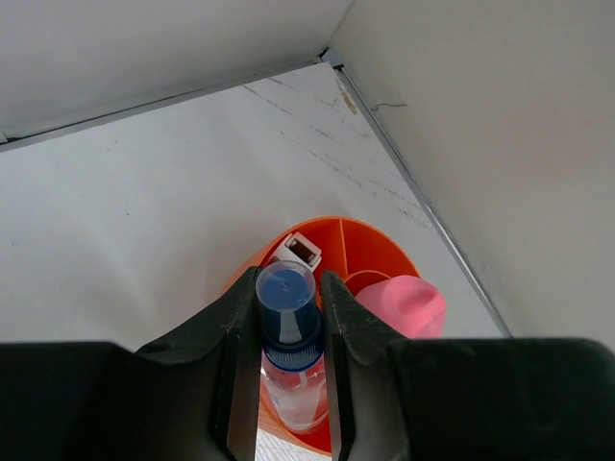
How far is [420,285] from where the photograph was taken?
0.200m

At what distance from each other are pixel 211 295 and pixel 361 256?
0.398ft

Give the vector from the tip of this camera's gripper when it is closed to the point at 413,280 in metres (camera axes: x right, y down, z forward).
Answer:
(0.061, 0.008, 0.052)

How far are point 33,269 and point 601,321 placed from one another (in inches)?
20.46

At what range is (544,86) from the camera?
0.341 metres

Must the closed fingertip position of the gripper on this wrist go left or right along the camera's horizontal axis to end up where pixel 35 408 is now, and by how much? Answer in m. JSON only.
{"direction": "left", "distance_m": 0.017}

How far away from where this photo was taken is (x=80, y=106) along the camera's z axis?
305 mm

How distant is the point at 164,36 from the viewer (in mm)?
304

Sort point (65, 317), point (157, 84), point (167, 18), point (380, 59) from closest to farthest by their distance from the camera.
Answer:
point (65, 317) → point (167, 18) → point (157, 84) → point (380, 59)

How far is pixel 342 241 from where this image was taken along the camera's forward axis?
25.6 centimetres

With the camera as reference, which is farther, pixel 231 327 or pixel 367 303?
pixel 367 303

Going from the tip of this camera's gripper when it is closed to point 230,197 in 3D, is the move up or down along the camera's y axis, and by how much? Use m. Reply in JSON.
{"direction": "up", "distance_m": 0.050}

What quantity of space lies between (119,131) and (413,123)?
0.322m

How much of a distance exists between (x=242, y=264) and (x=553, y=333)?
38.1 centimetres

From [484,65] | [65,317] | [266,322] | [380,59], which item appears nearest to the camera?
[266,322]

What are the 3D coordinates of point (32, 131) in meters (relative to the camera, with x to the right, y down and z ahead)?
(-0.218, -0.082, 0.292)

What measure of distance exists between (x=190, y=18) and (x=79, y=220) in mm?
185

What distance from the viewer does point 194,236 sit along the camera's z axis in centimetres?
30.3

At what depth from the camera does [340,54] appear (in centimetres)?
48.1

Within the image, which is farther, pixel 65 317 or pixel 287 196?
pixel 287 196

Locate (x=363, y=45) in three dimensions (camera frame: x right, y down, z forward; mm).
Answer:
(65, -231, 454)

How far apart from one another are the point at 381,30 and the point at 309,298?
416 millimetres

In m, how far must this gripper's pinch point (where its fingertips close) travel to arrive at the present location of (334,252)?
0.111

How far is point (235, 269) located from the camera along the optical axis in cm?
31.1

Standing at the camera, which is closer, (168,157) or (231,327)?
(231,327)

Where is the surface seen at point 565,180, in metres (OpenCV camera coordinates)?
(0.248, -0.054, 0.362)

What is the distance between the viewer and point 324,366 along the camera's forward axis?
0.429ft
